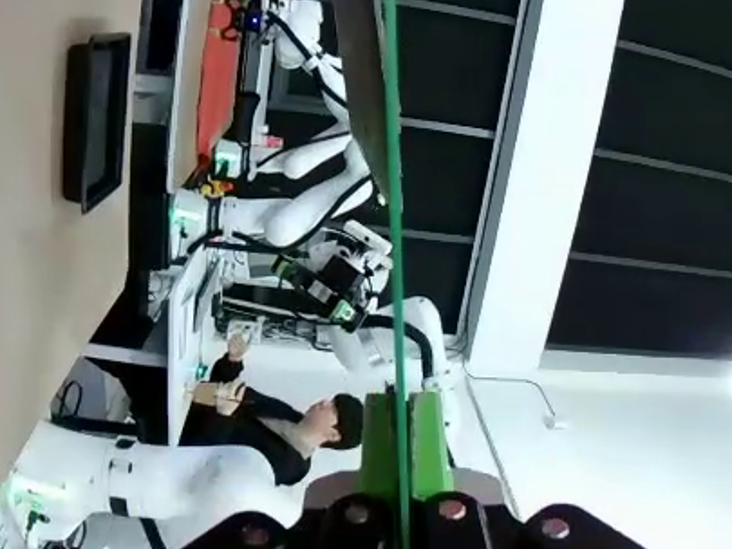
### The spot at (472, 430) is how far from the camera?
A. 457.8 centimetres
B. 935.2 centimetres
A.

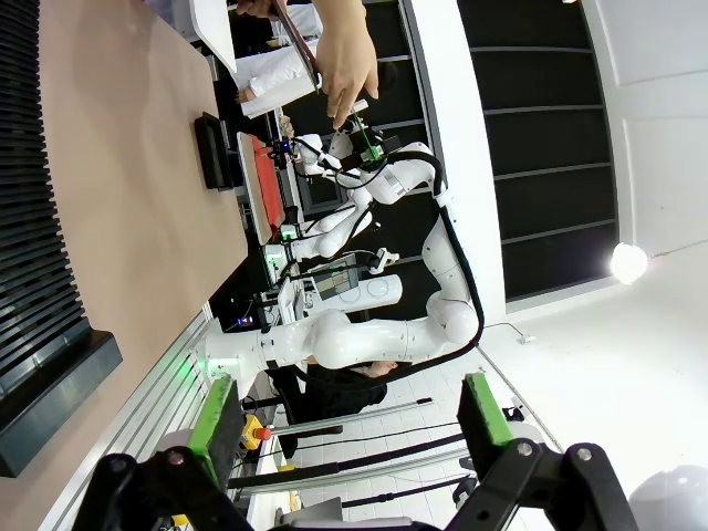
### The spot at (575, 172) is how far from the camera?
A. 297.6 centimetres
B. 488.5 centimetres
B.

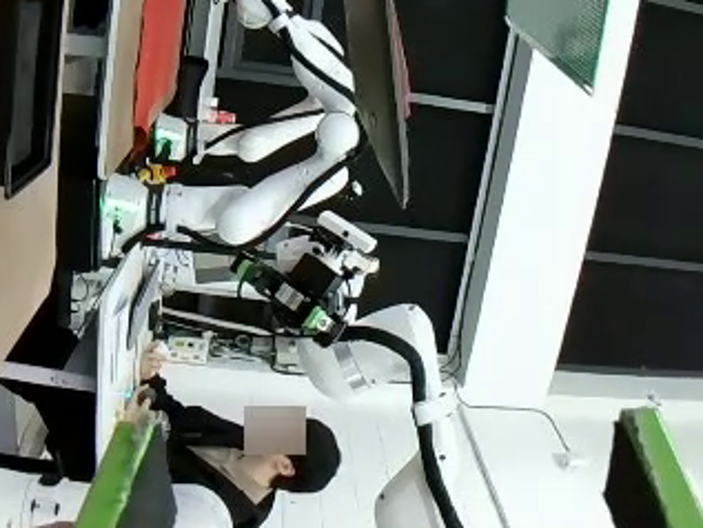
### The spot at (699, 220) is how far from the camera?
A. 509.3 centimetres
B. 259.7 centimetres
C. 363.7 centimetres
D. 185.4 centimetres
A.

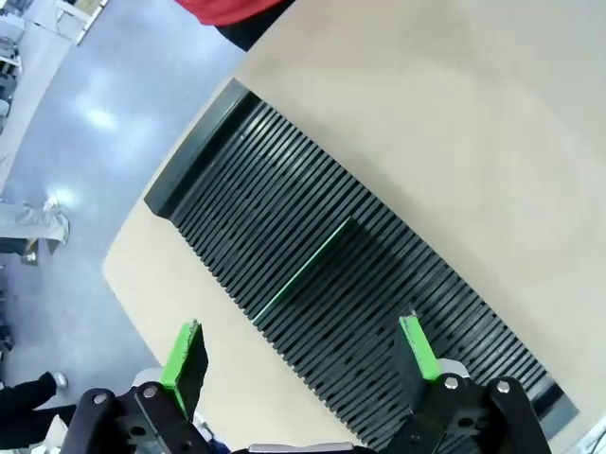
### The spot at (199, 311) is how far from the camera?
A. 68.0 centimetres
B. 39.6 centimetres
B.

